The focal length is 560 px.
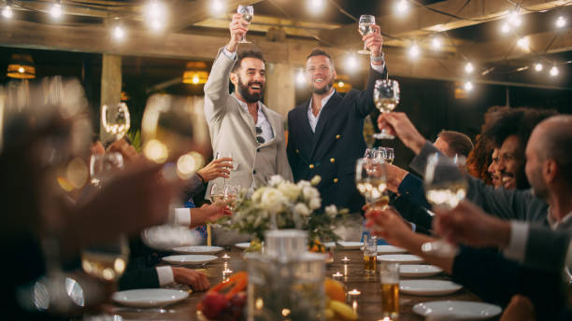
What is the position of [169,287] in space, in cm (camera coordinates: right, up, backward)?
(-40, -44, -194)

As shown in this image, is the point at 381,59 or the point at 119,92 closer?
the point at 381,59

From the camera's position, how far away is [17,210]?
0.76m

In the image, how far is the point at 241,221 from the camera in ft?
5.50

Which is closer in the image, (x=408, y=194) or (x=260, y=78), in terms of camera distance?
(x=408, y=194)

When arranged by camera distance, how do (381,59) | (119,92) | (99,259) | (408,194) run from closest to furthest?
(99,259), (408,194), (381,59), (119,92)

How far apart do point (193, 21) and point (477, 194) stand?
170 inches

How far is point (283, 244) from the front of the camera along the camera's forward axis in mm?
1192

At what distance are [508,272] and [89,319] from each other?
43.2 inches

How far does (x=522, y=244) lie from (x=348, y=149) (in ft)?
7.97

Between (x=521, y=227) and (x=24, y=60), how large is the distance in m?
6.59

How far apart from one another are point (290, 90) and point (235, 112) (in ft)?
10.5

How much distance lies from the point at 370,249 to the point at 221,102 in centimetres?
171

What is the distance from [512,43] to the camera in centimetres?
796

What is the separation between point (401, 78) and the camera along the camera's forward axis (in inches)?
368

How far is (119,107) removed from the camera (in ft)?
9.62

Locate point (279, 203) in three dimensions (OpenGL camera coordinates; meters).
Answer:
(-0.02, -0.12, -1.58)

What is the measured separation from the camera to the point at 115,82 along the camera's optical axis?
6.45 metres

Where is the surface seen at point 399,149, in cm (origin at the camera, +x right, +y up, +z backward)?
(194, 18, -960)

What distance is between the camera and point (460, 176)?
54.8 inches

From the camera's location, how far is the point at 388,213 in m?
1.47

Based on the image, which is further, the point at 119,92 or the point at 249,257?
the point at 119,92

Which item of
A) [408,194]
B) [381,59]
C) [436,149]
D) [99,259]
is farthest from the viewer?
[381,59]
